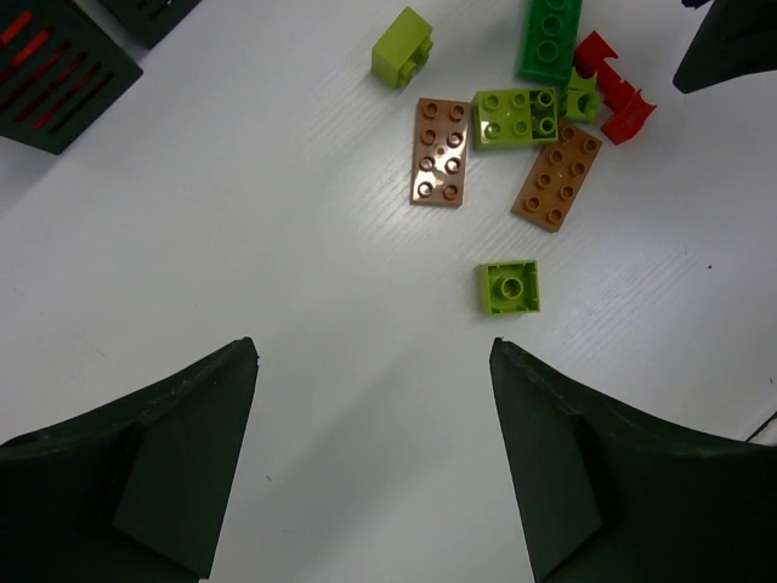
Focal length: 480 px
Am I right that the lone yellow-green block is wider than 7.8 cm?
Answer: nope
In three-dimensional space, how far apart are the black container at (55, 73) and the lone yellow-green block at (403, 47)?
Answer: Close to 18.0 cm.
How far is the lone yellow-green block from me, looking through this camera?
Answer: Maybe 26.5 cm.
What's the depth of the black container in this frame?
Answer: It's 23.7 cm away.
